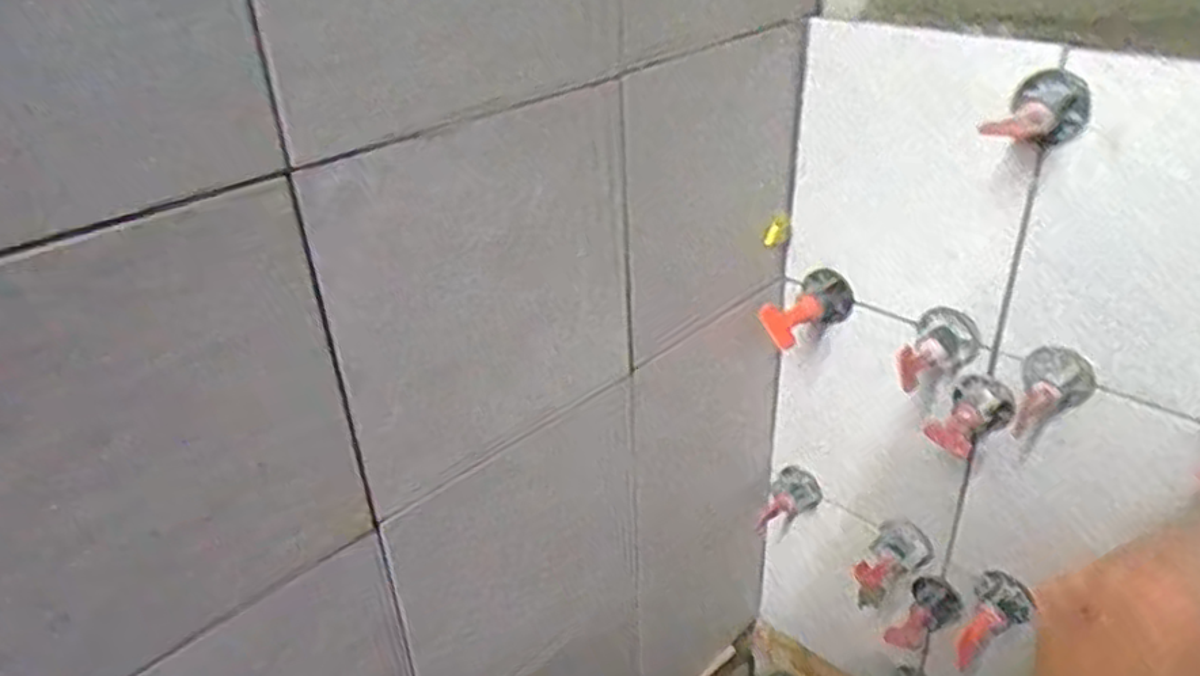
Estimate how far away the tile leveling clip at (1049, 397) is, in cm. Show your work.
Edge pixels: (1038, 347), (1038, 433)
Real size ~ 4.1 cm
Size in pixels = 433 - 347 = 86 px
Focal length ~ 830 px
Distance from the camera = focal length * real size / size in pixels = 830 * 4.1 / 86 = 39.6 cm
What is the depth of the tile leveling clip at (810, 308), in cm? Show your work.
Edge pixels: (766, 332), (848, 283)
Real size ~ 5.4 cm
Size in pixels = sqrt((848 - 766)**2 + (332 - 283)**2) = 96 px
Distance from the camera = focal length * real size / size in pixels = 830 * 5.4 / 96 = 46.7 cm
